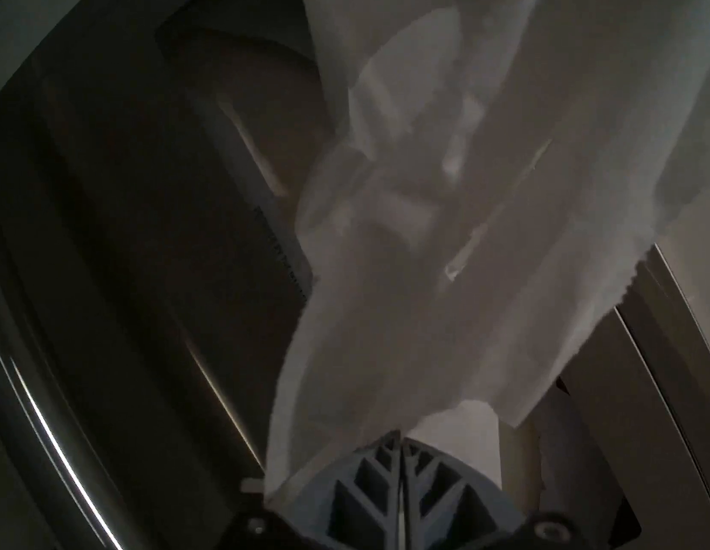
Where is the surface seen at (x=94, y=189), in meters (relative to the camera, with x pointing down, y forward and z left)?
(-0.045, 0.211, 0.132)

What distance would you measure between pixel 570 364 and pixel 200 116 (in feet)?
0.64

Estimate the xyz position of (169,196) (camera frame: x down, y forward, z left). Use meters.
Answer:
(-0.037, 0.201, 0.087)

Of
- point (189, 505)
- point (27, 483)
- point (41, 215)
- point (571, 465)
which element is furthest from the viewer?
point (41, 215)

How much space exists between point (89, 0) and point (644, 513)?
37.8 centimetres

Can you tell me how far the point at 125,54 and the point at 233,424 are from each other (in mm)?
191

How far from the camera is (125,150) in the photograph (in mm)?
207

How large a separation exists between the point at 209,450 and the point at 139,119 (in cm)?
16.4

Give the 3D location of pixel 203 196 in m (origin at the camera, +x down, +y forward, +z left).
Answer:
(-0.036, 0.197, 0.069)

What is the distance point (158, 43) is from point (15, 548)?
0.33 meters

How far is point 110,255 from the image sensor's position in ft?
0.69

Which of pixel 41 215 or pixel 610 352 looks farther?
pixel 41 215

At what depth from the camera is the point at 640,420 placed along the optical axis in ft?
0.48

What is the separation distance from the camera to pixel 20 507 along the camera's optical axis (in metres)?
0.23

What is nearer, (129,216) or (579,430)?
(579,430)

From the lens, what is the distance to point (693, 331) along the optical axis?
14.3cm

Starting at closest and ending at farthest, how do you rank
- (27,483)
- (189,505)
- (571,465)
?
1. (27,483)
2. (571,465)
3. (189,505)

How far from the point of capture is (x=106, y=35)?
210 millimetres

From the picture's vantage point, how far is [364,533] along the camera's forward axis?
0.07 meters

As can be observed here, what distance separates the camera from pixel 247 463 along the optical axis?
0.20 metres

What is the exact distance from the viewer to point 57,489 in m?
0.14

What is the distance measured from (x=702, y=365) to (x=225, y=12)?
0.874 feet

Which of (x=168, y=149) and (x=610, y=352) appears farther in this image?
(x=168, y=149)
